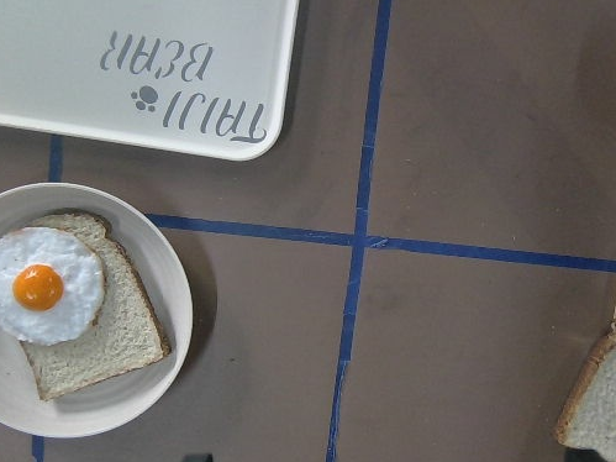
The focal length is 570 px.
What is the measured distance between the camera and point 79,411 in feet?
1.549

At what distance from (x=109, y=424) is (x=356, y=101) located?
32.5cm

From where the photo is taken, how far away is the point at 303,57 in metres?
0.457

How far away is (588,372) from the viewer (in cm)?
45.2

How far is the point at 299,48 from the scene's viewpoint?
1.498ft

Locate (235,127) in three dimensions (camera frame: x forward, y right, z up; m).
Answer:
(0.461, -0.057, 0.081)

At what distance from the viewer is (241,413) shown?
480 millimetres

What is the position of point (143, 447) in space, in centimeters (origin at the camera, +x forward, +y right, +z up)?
(48.4, -13.8, -18.3)

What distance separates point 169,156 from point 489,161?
0.846ft

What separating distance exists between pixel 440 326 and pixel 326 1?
27.8 cm

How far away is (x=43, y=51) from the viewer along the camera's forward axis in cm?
45.8

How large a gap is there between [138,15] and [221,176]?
13.6 centimetres

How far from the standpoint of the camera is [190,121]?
18.14 inches

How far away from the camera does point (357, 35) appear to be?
45.6 cm

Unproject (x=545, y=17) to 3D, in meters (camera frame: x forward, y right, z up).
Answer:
(0.452, 0.190, 0.171)

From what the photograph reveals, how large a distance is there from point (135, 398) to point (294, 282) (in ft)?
0.523

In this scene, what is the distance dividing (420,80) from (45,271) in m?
0.325

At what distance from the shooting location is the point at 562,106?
457 millimetres
